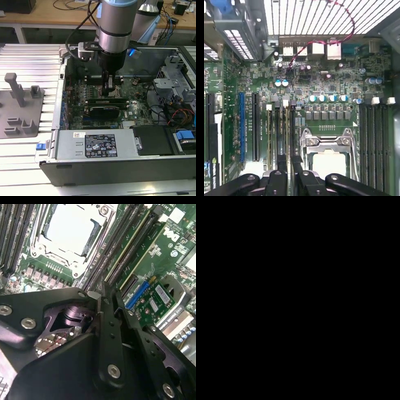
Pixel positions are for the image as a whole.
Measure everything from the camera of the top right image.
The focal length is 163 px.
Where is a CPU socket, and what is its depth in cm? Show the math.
Location: (328, 159)
Opposite edges: (300, 154), (355, 154)
Apparent span = 355 - 300 = 55 px
Actual span ≈ 7.2 cm
Distance = focal length * actual span / apparent span = 163 * 7.2 / 55 = 21.3 cm
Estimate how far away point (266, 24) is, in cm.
15.8
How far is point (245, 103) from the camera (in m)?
0.220
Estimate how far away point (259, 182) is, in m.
0.104
